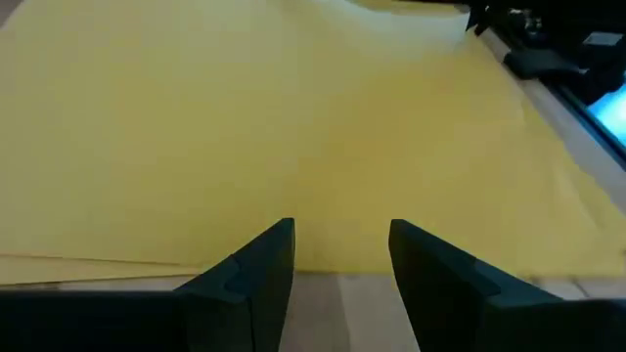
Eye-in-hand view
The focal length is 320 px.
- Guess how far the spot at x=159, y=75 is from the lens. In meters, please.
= 0.188
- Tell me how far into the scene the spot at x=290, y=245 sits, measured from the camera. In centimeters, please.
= 8.9
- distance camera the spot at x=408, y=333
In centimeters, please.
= 11.6
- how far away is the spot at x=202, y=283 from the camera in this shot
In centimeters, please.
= 6.1
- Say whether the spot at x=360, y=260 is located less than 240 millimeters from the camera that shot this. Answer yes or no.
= yes
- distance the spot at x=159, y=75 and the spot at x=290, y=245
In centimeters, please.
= 15.4
